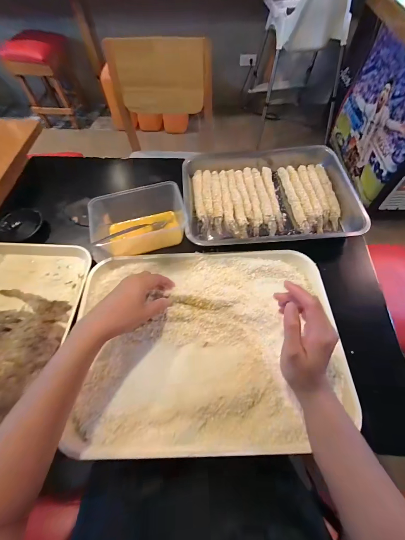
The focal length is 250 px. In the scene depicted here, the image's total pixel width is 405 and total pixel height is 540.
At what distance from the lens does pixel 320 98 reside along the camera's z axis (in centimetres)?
172.3

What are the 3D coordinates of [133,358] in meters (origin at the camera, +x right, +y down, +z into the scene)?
(-0.109, 0.140, 0.389)

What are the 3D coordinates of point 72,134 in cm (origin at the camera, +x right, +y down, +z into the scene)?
(-109.7, -115.0, 208.6)

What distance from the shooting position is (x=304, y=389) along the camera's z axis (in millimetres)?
291

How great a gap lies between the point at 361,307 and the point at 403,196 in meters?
1.257

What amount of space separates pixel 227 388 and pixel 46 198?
555 millimetres

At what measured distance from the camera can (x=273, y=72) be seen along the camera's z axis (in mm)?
1622

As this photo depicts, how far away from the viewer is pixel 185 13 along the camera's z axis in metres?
1.833

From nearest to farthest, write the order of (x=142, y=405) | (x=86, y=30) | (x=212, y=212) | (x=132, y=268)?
(x=142, y=405), (x=132, y=268), (x=212, y=212), (x=86, y=30)

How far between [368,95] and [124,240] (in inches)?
64.58

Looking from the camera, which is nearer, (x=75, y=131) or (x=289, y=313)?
(x=289, y=313)

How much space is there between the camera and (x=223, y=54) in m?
1.909

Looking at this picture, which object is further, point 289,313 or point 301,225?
point 301,225

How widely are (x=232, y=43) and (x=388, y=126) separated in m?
1.379

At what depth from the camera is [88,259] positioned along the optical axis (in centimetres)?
46.7

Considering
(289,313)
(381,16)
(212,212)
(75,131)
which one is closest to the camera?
(289,313)

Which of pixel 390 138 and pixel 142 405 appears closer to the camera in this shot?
pixel 142 405

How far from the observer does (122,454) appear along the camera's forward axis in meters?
0.319

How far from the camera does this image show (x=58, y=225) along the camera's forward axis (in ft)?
1.772

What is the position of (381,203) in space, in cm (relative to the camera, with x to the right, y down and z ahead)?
(101.1, -37.6, 139.4)

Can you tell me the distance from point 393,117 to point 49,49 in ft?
7.370

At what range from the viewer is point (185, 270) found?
0.465m

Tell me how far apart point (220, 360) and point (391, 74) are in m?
1.583
